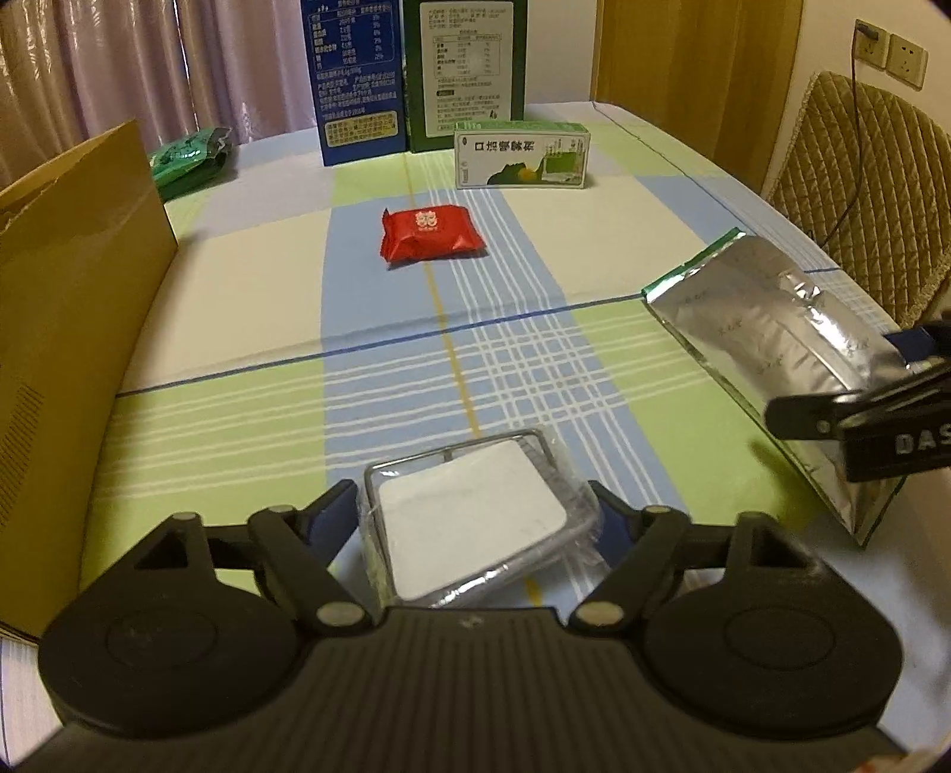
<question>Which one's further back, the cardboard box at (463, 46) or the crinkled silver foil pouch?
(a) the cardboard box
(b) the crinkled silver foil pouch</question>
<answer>(a) the cardboard box</answer>
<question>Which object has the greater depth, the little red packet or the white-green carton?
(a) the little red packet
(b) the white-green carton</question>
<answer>(b) the white-green carton</answer>
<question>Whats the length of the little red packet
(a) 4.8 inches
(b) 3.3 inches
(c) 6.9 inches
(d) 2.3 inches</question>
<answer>(d) 2.3 inches</answer>
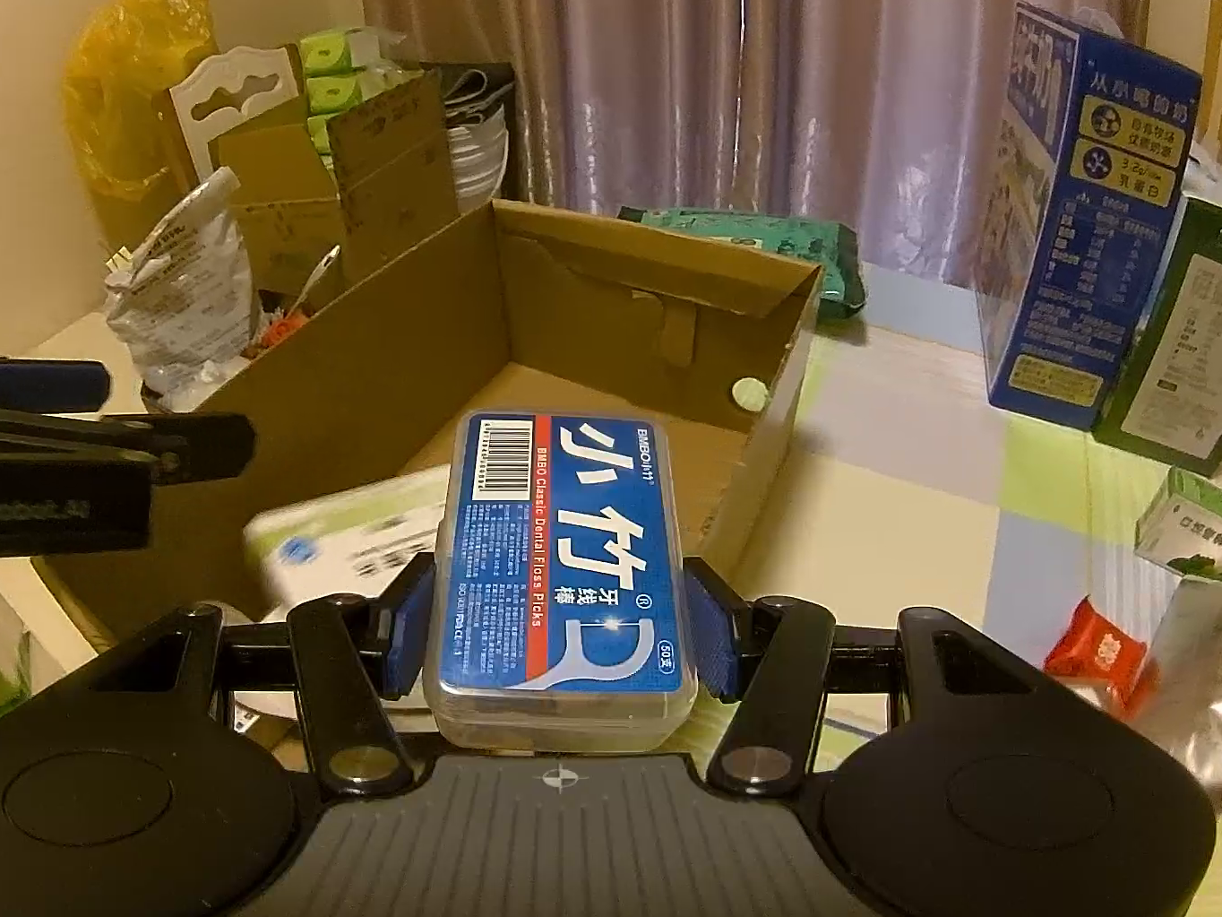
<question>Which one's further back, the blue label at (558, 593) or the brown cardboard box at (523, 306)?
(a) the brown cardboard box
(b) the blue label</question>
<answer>(a) the brown cardboard box</answer>
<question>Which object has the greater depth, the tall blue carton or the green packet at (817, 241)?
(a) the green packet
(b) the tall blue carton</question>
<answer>(a) the green packet</answer>
